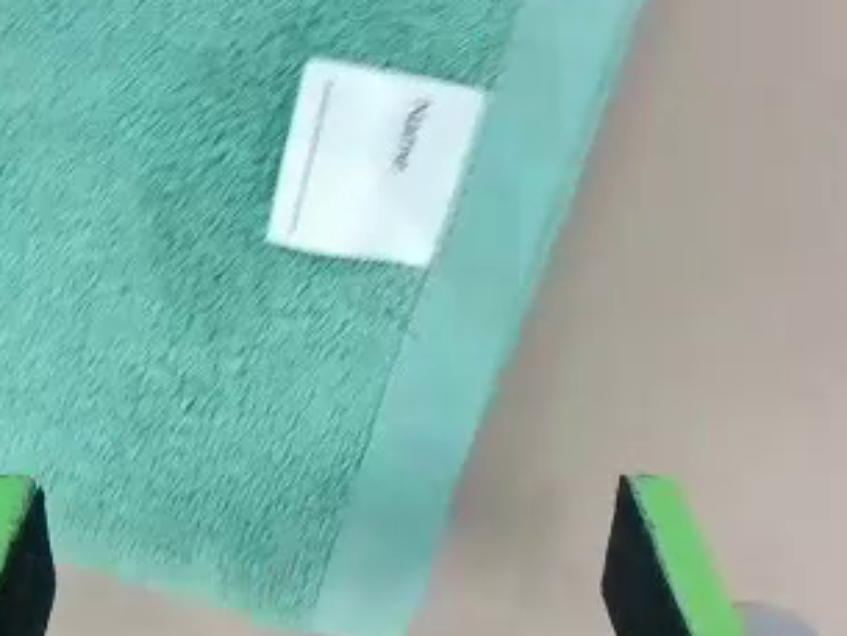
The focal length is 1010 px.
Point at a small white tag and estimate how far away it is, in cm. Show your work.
Position in the image: (381, 140)
Endpoints: (356, 256), (394, 74)
Span in pixels = sqrt((394 - 356)**2 + (256 - 74)**2) = 186 px
Real span ~ 3.5 cm
Depth = focal length * real span / span in pixels = 1010 * 3.5 / 186 = 19.0 cm
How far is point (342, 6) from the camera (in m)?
0.174
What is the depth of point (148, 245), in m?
0.193
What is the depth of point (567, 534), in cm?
21.1
